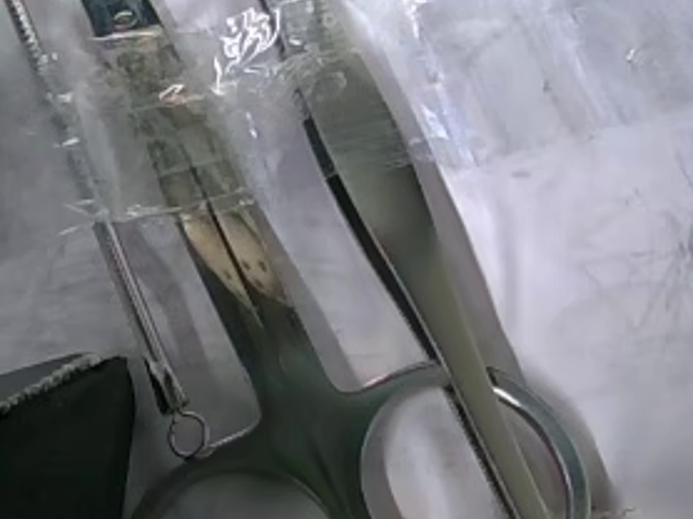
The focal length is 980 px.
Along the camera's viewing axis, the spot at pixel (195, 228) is 12.0 cm out.
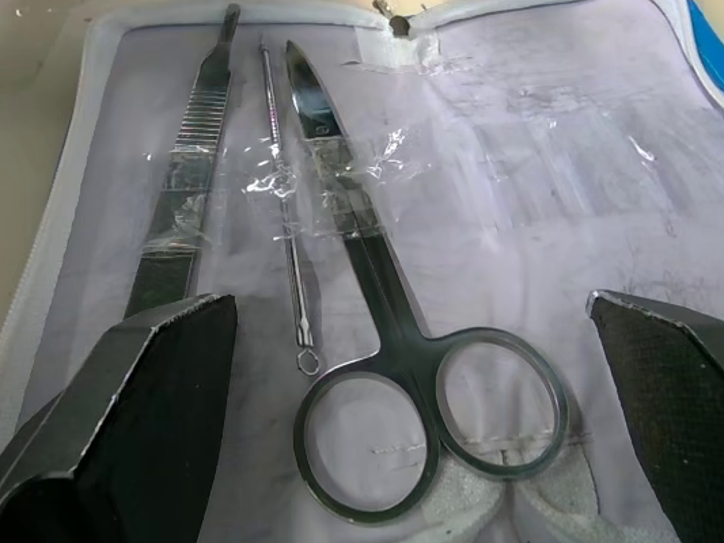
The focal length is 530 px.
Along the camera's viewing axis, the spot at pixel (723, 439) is 6.9 cm out.
